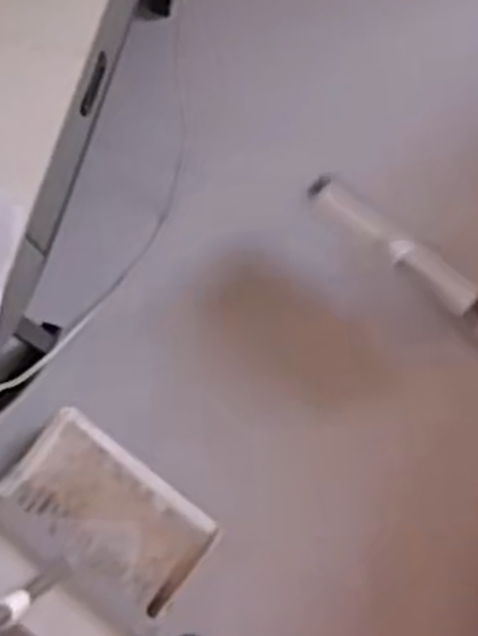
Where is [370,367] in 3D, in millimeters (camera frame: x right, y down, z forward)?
(241, 88, 1792)

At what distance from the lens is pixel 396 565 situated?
1827 millimetres

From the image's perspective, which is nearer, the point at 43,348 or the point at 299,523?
the point at 43,348

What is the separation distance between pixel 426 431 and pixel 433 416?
0.031 meters

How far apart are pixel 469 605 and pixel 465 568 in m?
0.062

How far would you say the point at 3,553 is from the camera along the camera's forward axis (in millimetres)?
1218

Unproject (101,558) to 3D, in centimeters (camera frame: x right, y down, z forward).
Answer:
(-17.0, 29.4, 120.6)

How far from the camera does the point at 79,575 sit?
1195mm

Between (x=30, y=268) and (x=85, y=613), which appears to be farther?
(x=85, y=613)

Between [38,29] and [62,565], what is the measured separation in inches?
24.72

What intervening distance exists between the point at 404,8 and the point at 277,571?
157.2 cm

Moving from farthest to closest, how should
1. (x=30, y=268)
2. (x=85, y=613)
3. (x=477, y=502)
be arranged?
(x=477, y=502)
(x=85, y=613)
(x=30, y=268)

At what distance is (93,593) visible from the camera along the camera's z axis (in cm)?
120.1

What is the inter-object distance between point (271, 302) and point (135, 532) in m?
0.640

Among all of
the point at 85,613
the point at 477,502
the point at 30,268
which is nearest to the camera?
the point at 30,268

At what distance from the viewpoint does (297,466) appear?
1884mm

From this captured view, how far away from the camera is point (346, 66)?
8.893 ft

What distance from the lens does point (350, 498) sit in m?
1.857

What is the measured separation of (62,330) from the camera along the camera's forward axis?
1341 mm

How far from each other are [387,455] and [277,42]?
1.287 m

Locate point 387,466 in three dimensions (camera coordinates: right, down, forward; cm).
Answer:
(27.3, 27.0, 182.7)

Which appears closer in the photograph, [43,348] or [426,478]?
[43,348]

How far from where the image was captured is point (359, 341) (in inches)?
70.22
